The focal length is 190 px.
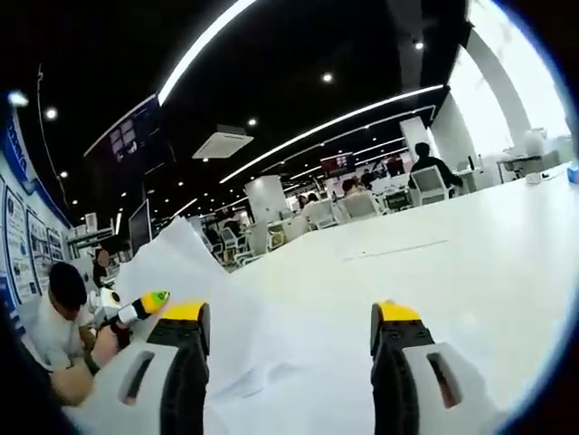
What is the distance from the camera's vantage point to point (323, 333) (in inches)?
8.81

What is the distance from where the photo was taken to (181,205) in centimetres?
505.8

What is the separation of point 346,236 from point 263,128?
11.778 feet

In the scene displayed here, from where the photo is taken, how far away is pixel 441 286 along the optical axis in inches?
8.10

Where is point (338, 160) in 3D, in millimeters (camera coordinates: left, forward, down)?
(-804, 2956, -968)

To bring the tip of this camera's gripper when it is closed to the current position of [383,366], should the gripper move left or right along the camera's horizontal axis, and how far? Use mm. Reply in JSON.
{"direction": "right", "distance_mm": 29}

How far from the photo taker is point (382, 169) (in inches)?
205.50

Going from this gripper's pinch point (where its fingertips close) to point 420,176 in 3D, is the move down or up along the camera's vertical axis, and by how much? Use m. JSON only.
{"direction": "up", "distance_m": 0.627}

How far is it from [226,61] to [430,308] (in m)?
2.80

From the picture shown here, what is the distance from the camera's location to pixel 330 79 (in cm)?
253.5

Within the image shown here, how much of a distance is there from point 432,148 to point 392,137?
1.37m

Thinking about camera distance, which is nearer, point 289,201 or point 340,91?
point 340,91

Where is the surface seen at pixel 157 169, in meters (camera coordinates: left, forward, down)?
(0.564, 0.654, -0.218)

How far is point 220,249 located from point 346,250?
4306mm

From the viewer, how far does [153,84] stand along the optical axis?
1.48m

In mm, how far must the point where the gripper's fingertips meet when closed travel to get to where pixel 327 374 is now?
111

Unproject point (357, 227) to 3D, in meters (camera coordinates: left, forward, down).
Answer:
(-0.320, 0.859, 0.037)

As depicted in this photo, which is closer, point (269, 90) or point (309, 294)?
point (309, 294)

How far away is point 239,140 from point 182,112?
121.0cm

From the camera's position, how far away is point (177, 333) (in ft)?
0.21

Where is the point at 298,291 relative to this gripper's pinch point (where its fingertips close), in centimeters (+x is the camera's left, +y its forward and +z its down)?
(-0.7, 26.6, 9.9)

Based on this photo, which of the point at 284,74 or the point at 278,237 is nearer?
the point at 284,74

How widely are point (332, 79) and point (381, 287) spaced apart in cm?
342.1

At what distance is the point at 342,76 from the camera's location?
247.9 centimetres

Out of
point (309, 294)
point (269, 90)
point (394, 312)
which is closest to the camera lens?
point (394, 312)

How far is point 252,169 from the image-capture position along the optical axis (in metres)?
5.28

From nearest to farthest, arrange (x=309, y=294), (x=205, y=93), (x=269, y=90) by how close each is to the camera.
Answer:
(x=309, y=294) → (x=205, y=93) → (x=269, y=90)
